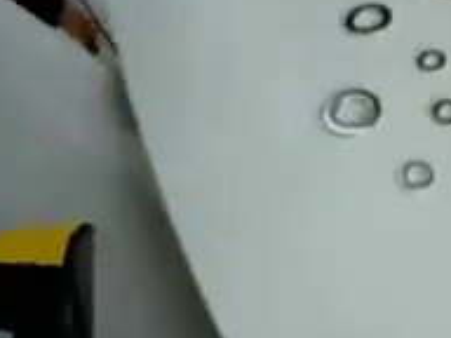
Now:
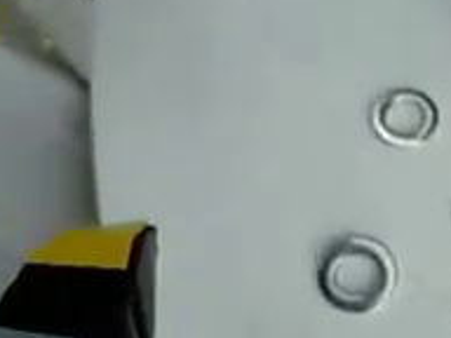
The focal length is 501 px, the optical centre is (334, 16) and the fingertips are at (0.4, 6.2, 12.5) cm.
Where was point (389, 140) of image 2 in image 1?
[358, 34]
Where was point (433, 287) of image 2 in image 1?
[409, 108]
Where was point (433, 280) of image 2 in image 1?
[408, 104]
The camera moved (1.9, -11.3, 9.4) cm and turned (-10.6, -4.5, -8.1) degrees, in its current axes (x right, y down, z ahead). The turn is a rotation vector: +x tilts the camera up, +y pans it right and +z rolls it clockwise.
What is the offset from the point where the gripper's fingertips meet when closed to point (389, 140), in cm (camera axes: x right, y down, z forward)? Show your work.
Match in image 1: (358, 34)
Lens distortion: small
With the camera's turn undone = (358, 34) rotated by (10.6, 4.5, 8.1) degrees = (402, -53)
Parallax in y = -53 − 140 = -193 px
Pixels from centre = -53 − 16 = -69 px
Depth = (focal length × move down − pixels from centre × move ahead) / parallax = (501 × (-11.3) − (-69) × 9.4) / (-193) = (-5661.3 − (-648.6)) / (-193) = -5012.7 / (-193) = 26.0 cm
Right of the camera ≈ 2.9 cm
Down from the camera ≈ 6.6 cm
From the fingertips = (right, down, depth) − fingertips = (2.9, 6.6, 26.0) − (0.4, 6.2, 12.5) = (2.5, 0.4, 13.5) cm
Between the fingers? no
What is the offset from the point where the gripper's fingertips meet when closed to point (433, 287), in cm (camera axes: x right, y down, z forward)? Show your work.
Match in image 1: (409, 108)
Lens distortion: too large to triangulate
Depth by eye ≈ 19.6 cm
Right of the camera ≈ 4.4 cm
Down from the camera ≈ 12.1 cm
From the fingertips = (right, down, depth) − fingertips = (4.4, 12.1, 19.6) − (0.4, 6.2, 12.5) = (4.0, 5.9, 7.1) cm
Between the fingers? no
